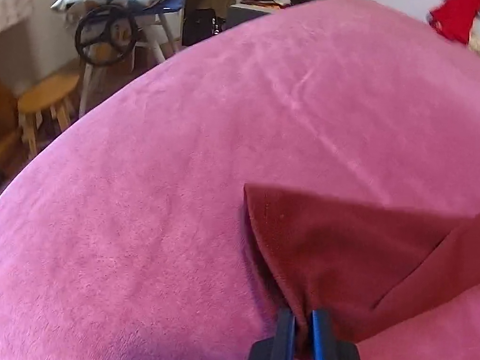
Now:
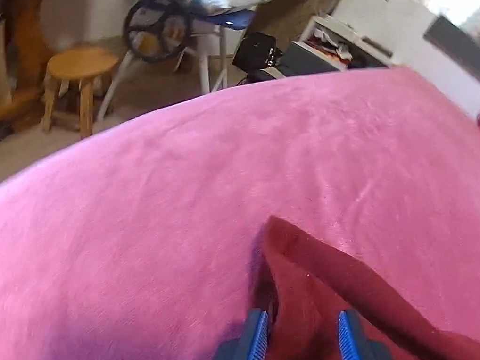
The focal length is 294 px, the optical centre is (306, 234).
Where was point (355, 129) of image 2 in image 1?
[295, 45]
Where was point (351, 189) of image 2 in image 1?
[295, 77]
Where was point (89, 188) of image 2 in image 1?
[110, 123]
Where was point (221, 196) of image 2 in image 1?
[200, 100]
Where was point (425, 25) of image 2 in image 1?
out of view
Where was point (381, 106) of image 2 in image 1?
[316, 25]
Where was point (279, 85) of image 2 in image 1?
[223, 35]
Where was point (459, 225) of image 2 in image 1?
[401, 87]
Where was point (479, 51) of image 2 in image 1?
out of view
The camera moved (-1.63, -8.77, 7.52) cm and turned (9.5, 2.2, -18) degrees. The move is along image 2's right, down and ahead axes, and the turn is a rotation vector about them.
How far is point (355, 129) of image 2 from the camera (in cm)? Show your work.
In image 1: (295, 45)
Lens distortion: too large to triangulate
Depth by eye ≈ 34.7 cm
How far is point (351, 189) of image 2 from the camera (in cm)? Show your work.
In image 1: (295, 77)
Lens distortion: too large to triangulate
Depth by eye ≈ 25.8 cm
